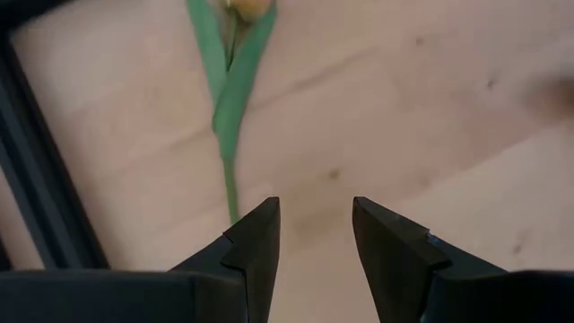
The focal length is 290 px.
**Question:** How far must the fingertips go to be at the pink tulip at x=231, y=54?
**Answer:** About 0.122 metres straight-line.

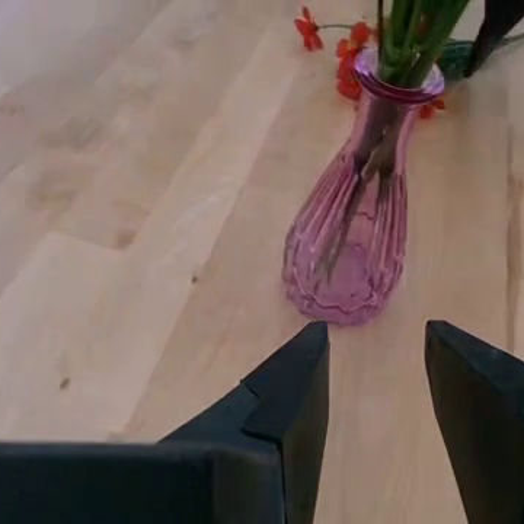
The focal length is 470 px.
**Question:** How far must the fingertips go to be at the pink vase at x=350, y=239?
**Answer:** About 0.127 metres straight-line.

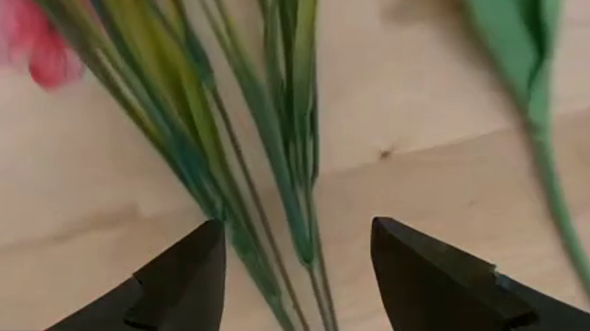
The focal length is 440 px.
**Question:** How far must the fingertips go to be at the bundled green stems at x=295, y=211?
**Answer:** About 0.053 metres straight-line.

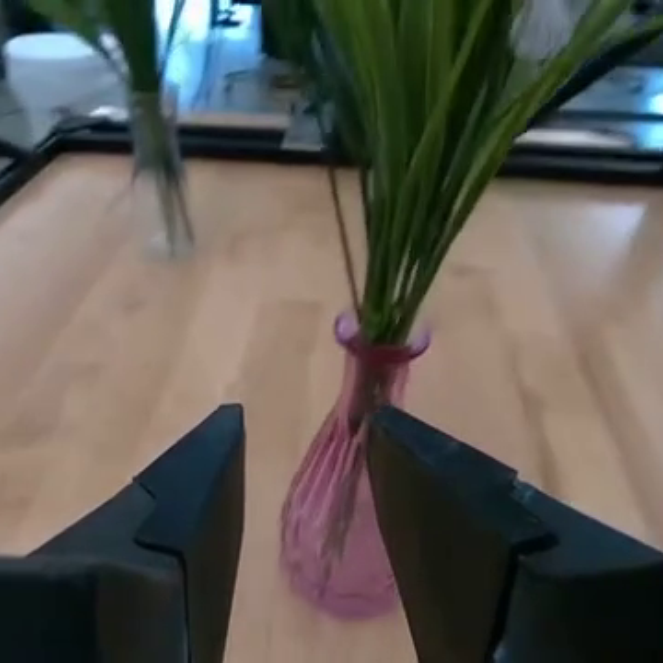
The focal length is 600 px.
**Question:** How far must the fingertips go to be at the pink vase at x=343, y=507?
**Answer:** About 0.154 metres straight-line.

